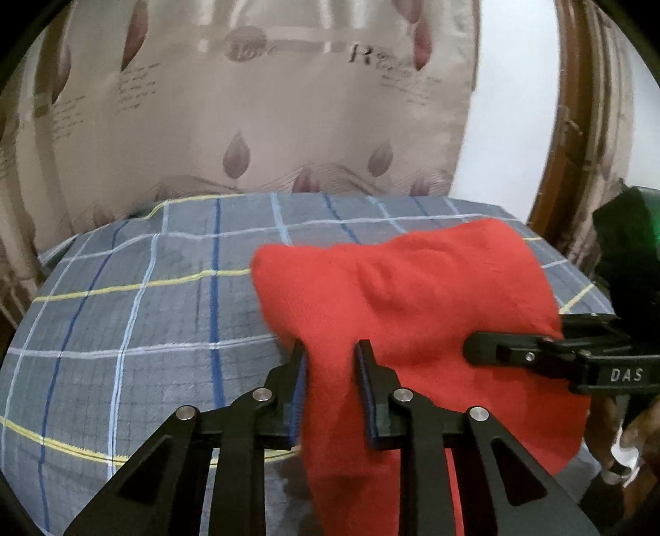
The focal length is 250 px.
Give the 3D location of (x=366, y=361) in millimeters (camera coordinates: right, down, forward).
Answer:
(14, 33, 98)

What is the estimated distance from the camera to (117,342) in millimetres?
184

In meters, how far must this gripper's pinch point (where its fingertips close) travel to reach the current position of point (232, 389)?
0.105

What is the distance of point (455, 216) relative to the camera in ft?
1.717

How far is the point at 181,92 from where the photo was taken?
11.09 inches

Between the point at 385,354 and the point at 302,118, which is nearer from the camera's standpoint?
the point at 385,354

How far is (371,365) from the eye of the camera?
3.78 inches

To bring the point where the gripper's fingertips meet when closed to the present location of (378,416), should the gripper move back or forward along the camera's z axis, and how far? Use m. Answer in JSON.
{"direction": "back", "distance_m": 0.060}

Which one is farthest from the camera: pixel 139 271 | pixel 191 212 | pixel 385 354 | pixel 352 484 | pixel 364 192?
pixel 364 192

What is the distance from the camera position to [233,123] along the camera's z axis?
0.365m

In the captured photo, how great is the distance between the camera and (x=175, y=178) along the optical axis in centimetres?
38.5

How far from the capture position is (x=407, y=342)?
12.1cm

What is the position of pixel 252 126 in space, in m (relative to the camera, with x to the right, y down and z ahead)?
(-0.142, -0.276, 0.382)

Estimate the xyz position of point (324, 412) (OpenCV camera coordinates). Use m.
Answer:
(-0.003, 0.058, 0.100)

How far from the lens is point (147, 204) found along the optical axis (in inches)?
15.30

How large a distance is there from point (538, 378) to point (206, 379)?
23.3cm

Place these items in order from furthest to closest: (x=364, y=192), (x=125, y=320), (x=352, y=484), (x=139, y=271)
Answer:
1. (x=364, y=192)
2. (x=139, y=271)
3. (x=125, y=320)
4. (x=352, y=484)

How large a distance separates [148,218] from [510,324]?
532 millimetres

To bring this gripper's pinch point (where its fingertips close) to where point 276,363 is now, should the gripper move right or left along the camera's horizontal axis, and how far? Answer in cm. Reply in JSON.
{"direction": "left", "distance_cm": 4.6}

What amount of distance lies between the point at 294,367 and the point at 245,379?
11.7 centimetres

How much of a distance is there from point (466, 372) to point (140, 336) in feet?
0.908

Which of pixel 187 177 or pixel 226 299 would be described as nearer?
pixel 226 299

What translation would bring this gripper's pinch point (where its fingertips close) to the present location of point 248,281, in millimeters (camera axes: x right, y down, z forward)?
(-96, -32, 154)

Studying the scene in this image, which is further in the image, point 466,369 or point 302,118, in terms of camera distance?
point 302,118

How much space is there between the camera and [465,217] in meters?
0.529

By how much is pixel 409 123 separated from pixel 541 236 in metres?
0.949

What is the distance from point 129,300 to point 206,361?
14.6cm
